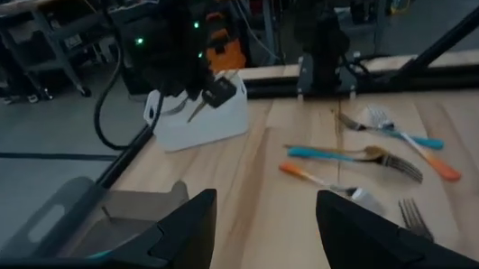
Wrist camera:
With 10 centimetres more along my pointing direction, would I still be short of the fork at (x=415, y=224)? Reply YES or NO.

YES

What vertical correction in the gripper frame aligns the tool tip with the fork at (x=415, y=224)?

14.0 centimetres down

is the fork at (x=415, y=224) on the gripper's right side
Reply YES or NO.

YES

